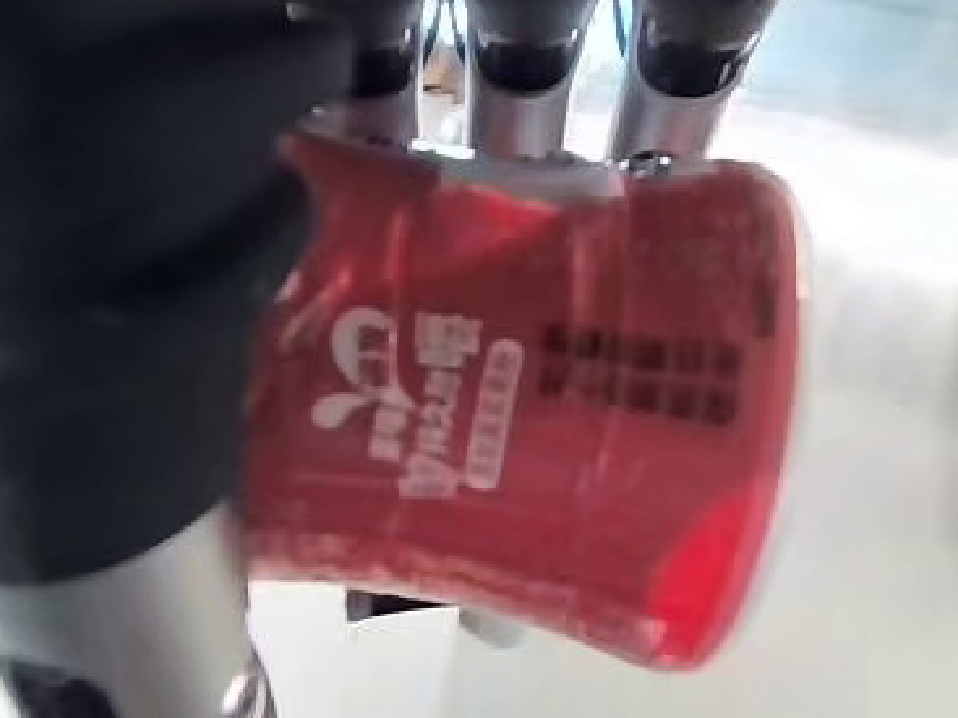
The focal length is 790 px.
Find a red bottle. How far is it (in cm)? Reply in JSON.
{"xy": [523, 395], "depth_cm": 8.9}
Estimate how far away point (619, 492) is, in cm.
8.8
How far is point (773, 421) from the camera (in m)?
0.09
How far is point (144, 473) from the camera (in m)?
0.07
